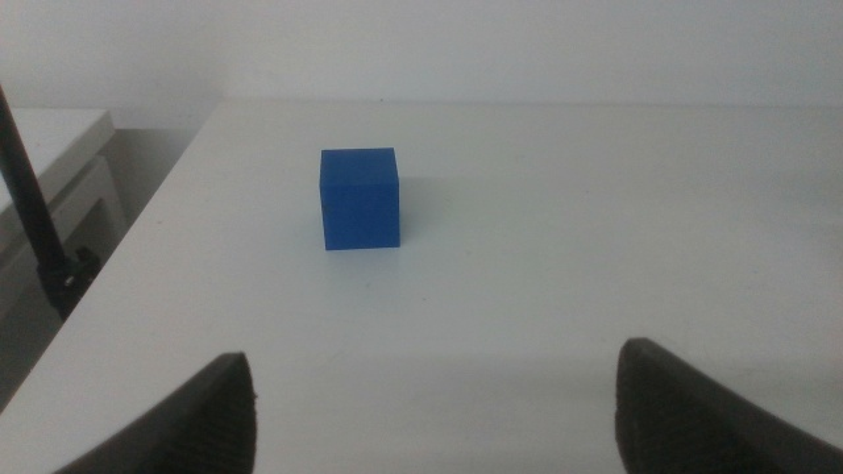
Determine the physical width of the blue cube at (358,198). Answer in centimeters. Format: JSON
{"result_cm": 4.9}
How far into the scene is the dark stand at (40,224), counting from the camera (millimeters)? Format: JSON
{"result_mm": 438}
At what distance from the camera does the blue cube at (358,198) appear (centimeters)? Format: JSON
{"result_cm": 37.9}
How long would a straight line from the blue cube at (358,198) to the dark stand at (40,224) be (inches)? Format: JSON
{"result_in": 9.7}
